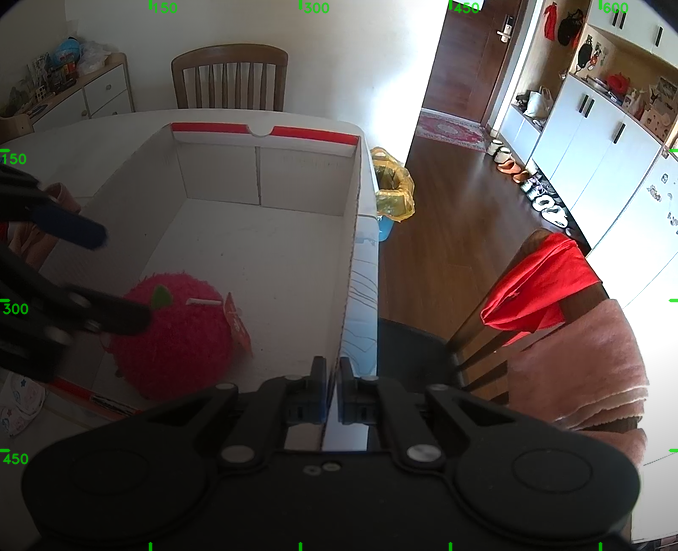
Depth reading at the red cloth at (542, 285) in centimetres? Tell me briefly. Somewhere near 38.9 centimetres.
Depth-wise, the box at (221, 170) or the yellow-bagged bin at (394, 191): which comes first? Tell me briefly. Should be the box.
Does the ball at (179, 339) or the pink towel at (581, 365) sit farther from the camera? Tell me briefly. The pink towel, I'd say.
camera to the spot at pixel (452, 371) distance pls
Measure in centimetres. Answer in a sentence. I'd estimate 63.3 centimetres.
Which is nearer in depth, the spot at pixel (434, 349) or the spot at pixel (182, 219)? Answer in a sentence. The spot at pixel (182, 219) is nearer.
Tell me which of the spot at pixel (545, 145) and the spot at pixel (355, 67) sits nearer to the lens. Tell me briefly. The spot at pixel (355, 67), it seems.
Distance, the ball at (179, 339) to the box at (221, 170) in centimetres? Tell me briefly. ~22.0 centimetres
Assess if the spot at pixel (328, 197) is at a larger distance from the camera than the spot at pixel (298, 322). yes
